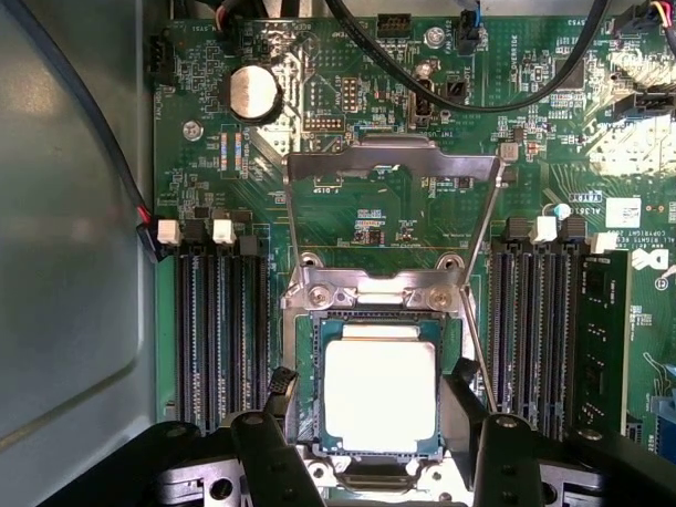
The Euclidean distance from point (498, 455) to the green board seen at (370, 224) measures 10 cm.
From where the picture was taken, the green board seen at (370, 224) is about 17 cm away.
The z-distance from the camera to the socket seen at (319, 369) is 17 cm.
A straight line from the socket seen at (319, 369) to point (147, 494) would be 10 cm long.
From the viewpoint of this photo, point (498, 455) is 9 cm away.
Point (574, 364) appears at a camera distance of 17 cm.
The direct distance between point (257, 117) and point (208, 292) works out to 7 cm.
